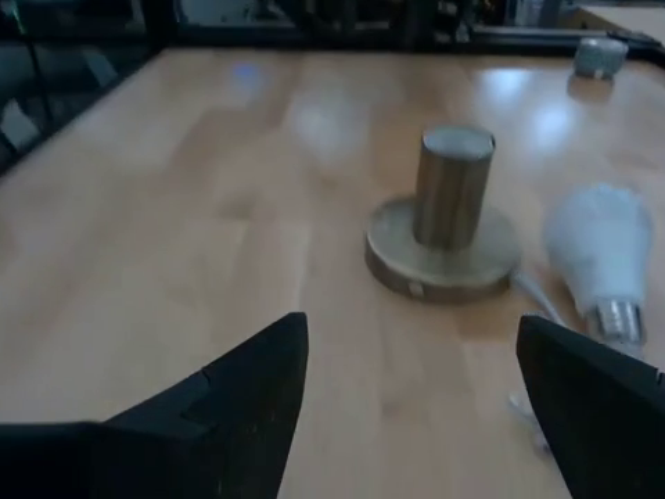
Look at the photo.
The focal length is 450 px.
Does the spot at pixel (475, 387) fall at a range of less than 6 inches from the camera?
=> no
Depth reading at the spot at pixel (331, 90)?
=> 20.9 inches
Quick one: depth of the spot at pixel (614, 470)?
=> 2.6 inches
Compare the depth of the spot at pixel (335, 309) and the spot at pixel (559, 125). Which is farther?
=> the spot at pixel (559, 125)
What's the depth of the spot at pixel (83, 60) in this frame?
=> 26.0 inches
Find the depth of the spot at pixel (546, 302).
=> 9.6 inches
